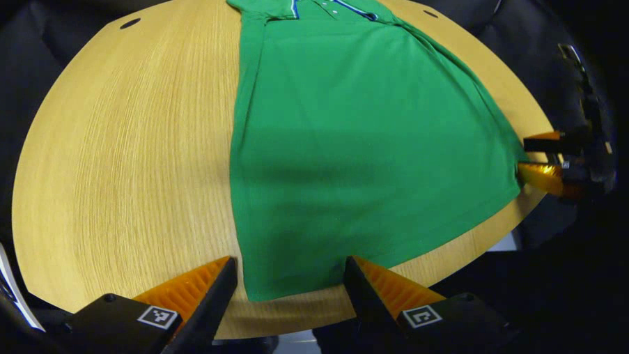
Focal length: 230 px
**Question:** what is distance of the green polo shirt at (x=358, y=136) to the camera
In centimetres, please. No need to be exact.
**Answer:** 18 centimetres

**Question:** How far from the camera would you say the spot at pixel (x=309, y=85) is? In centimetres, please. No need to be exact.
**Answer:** 19 centimetres

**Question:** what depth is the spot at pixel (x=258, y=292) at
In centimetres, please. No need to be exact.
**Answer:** 13 centimetres

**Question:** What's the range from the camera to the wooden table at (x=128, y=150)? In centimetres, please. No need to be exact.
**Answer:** 15 centimetres

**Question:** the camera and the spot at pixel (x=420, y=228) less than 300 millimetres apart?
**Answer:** yes

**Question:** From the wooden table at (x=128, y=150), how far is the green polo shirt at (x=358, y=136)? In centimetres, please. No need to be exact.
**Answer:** 20 centimetres

